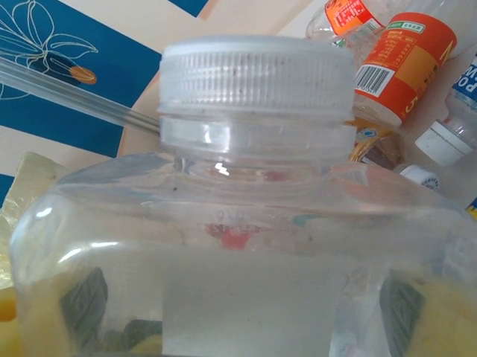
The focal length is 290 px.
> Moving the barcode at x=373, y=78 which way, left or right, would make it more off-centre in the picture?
Right.
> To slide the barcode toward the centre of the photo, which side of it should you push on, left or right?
Right.
